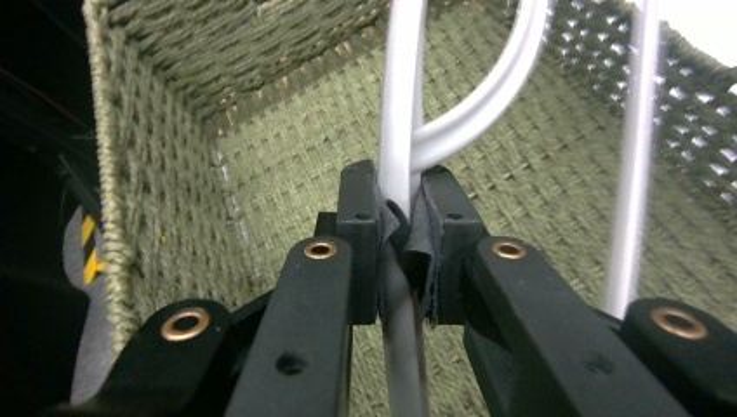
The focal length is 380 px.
[INFO] point (541,230) distance from lens: 22 cm
[INFO] range to point (92,176): 106 cm
[INFO] lens-to-point (278,40) distance: 29 cm
